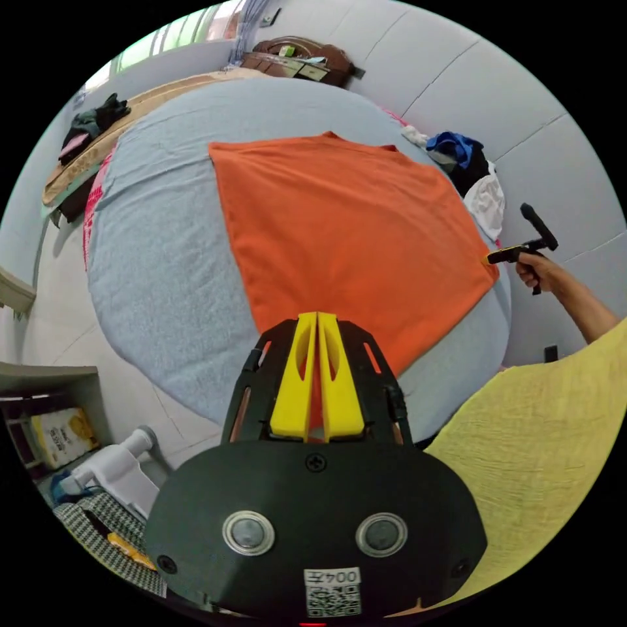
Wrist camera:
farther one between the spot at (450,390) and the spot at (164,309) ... The spot at (450,390)
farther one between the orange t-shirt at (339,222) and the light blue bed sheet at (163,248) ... The orange t-shirt
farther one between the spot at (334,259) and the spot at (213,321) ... The spot at (334,259)
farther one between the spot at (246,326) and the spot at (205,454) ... The spot at (246,326)
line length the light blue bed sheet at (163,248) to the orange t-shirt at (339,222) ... 26.1 cm
